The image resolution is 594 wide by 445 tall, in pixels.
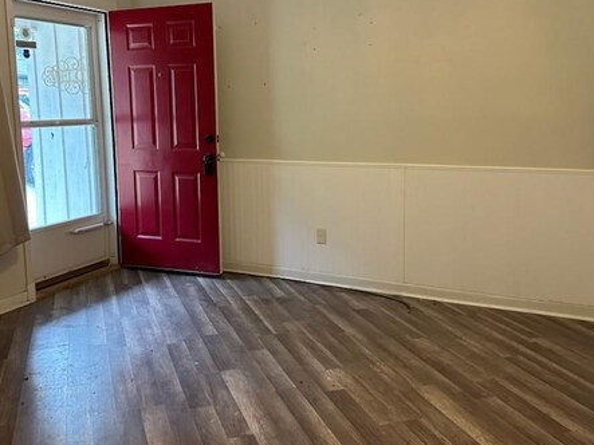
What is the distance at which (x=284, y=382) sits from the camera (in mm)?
2840

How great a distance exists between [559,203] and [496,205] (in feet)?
1.15

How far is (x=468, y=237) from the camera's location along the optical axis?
3868mm

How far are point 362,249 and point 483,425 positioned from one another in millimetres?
1822

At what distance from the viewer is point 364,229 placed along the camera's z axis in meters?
4.15

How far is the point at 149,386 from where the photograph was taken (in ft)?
9.10

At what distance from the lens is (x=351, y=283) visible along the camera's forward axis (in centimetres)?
426

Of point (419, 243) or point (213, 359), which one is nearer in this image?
point (213, 359)

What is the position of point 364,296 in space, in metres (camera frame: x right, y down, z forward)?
(0.45, 0.50, 4.08)

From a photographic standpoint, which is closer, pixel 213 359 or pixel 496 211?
pixel 213 359

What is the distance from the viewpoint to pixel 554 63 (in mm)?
3508

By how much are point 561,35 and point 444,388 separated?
2.14 meters

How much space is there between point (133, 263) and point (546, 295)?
3005 millimetres

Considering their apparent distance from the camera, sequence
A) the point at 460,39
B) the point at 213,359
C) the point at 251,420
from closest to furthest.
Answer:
the point at 251,420 < the point at 213,359 < the point at 460,39

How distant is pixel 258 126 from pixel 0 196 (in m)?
1.84

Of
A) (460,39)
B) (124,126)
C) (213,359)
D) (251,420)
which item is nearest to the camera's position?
(251,420)

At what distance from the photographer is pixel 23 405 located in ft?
8.50

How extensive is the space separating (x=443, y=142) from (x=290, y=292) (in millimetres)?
1442

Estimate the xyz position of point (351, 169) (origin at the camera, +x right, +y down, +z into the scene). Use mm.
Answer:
(378, -371, 4106)

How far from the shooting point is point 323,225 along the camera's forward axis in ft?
14.0

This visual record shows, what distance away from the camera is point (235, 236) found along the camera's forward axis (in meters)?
4.58

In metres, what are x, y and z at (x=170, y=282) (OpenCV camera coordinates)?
(-0.94, 0.44, 4.38)

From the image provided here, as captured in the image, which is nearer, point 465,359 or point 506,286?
point 465,359
